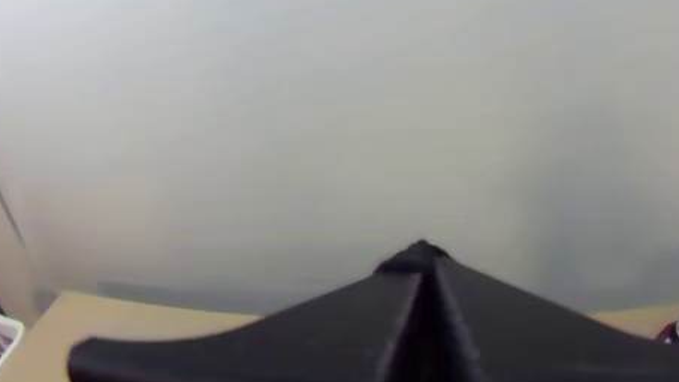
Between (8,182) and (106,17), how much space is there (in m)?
0.640

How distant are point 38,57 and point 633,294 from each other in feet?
3.625

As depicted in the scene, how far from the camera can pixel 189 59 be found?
713 millimetres

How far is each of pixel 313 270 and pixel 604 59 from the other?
1.827ft

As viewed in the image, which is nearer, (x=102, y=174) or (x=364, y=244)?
(x=364, y=244)

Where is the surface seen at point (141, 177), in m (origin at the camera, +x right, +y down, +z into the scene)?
(-0.359, -0.017, 0.880)

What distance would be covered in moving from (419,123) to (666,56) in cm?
32.2

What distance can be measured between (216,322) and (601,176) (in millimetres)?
601

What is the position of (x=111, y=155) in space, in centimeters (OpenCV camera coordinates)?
(-42.2, -5.5, 87.8)

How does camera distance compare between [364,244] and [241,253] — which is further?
[241,253]

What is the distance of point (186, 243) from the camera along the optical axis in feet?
3.038

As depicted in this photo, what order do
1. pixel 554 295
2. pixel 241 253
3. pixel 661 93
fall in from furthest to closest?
1. pixel 241 253
2. pixel 554 295
3. pixel 661 93

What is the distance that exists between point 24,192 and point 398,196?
92.4 centimetres

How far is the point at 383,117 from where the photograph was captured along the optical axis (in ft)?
2.173

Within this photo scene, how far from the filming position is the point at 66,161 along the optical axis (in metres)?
0.941

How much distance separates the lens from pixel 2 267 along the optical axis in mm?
1375

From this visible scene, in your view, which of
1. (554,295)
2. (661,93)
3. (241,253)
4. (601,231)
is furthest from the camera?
(241,253)

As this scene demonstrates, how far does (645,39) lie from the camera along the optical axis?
0.495 m

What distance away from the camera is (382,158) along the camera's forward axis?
2.282 feet

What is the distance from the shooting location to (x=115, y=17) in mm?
719

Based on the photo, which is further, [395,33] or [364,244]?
[364,244]

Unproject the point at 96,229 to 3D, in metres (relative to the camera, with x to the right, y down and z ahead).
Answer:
(-0.527, 0.093, 1.020)

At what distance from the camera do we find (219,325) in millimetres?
766
